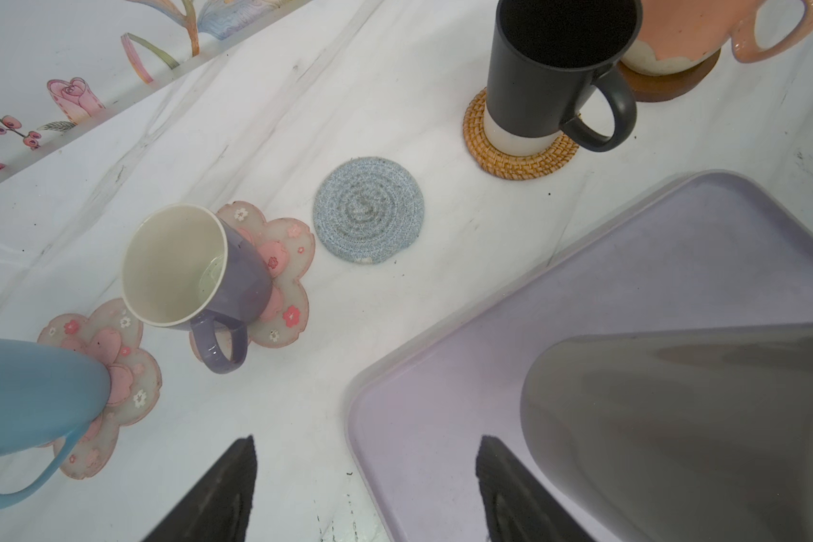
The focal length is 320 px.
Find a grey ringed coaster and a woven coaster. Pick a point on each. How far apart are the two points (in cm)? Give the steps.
Grey ringed coaster: pixel (367, 208), depth ~ 31.3 cm
Woven coaster: pixel (515, 159), depth ~ 30.3 cm
Offset in the image plane ~ 14.4 cm
Depth offset = 31.3 - 30.3 = 1.0 cm
Total distance = sqrt(offset in the image plane**2 + depth offset**2) = sqrt(14.4**2 + 1.0**2) = 14.4 cm
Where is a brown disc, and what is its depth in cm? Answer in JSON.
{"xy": [669, 85], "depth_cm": 29.1}
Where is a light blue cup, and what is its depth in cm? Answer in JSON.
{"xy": [12, 398], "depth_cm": 22.5}
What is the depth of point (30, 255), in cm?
36.9
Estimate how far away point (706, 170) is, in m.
0.267
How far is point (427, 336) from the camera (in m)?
0.280
